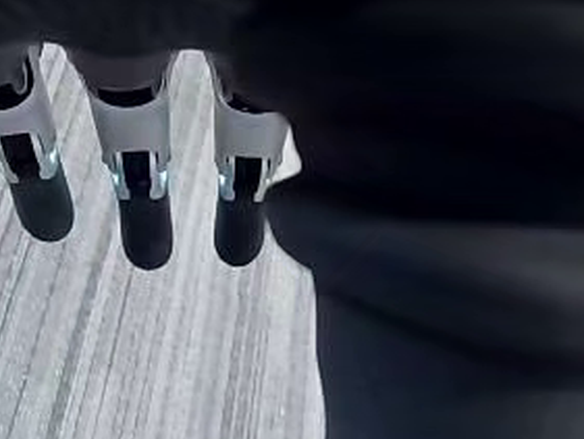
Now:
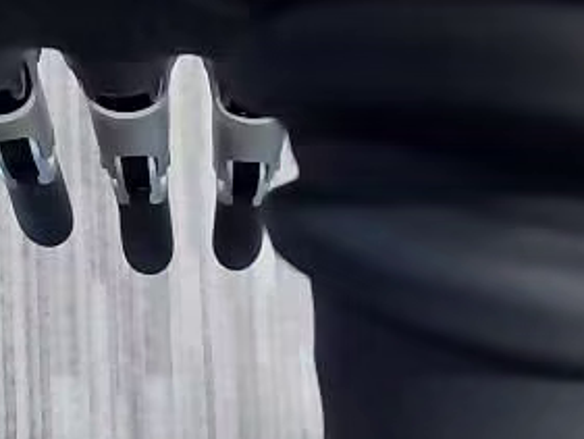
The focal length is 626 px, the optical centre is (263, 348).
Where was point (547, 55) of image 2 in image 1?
on the gripper
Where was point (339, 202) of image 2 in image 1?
on the gripper
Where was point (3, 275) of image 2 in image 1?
out of view
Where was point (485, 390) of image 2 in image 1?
on the gripper
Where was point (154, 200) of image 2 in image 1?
on the gripper
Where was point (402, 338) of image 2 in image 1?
on the gripper
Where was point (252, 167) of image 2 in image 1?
on the gripper
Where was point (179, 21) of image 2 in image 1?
on the gripper
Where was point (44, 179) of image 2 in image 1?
on the gripper
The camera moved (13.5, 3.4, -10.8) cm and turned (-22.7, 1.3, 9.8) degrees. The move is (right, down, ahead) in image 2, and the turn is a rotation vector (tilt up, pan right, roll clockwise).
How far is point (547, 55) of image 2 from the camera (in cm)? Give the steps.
Match in image 1: it moves with the camera, so can't triangulate
Depth by eye: about 5.0 cm
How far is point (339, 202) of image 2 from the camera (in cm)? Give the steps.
Match in image 1: it moves with the camera, so can't triangulate
Depth by eye: about 6.4 cm
